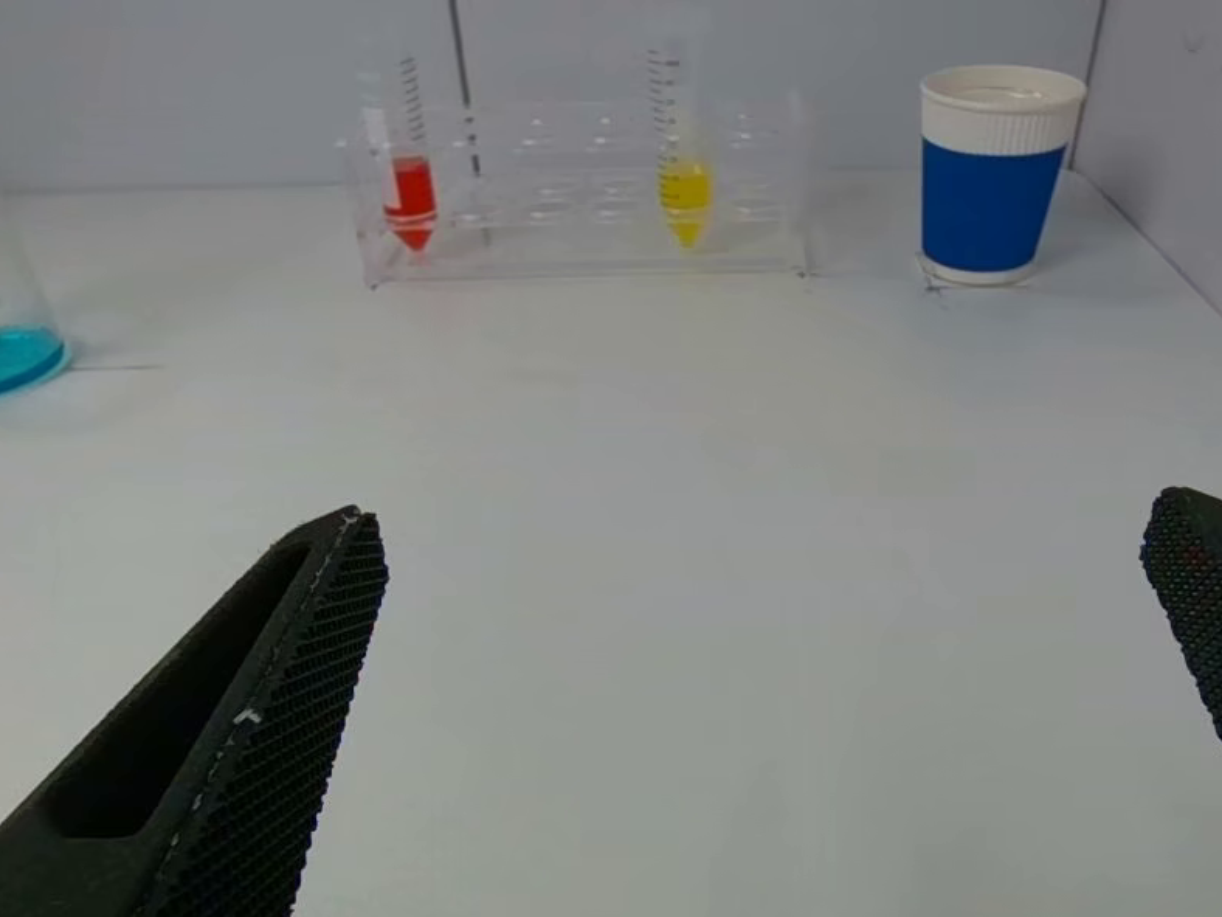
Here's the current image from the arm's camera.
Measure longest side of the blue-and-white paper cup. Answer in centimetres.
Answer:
around 10.8 cm
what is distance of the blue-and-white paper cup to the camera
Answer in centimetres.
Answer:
Somewhere near 44.8 cm.
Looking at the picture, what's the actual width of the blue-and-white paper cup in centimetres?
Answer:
Around 6.2 cm, I'd say.
